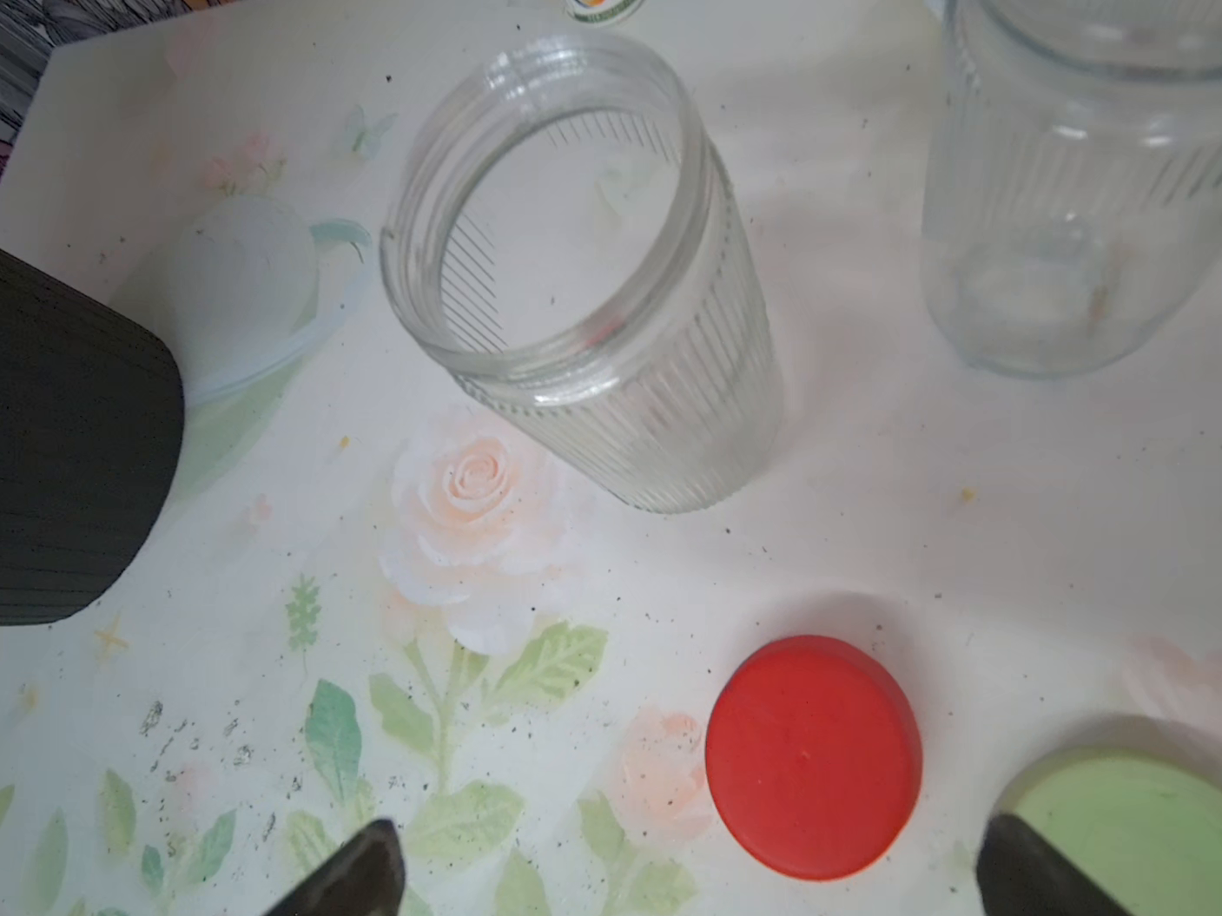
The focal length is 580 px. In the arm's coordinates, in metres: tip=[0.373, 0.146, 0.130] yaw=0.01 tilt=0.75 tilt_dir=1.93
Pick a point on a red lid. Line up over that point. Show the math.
Red lid: at (816, 758)
Spot straight below the gripper: (788, 752)
Error right in the image: about 0.009 m
Error up in the image: about -0.001 m
Image right, in the arm's axes = (cos(yaw), sin(yaw)) = (cos(0.01), sin(0.01)) = (1.000, 0.010)
Image up, in the arm's axes = (-sin(yaw), cos(yaw)) = (-0.010, 1.000)
Move = error right * image right + error up * image up = 0.009 * (1.000, 0.010) + (-0.001) * (-0.010, 1.000) = (0.009, -0.001) m
Goal = tip + move = (0.373, 0.146) + (0.009, -0.001) = (0.382, 0.145) m
Distance to move = sqrt(0.009^2 + (-0.001)^2) = 0.009 m
Lined up before the move (within 0.02 m)? 0.009 < 0.02, so yes
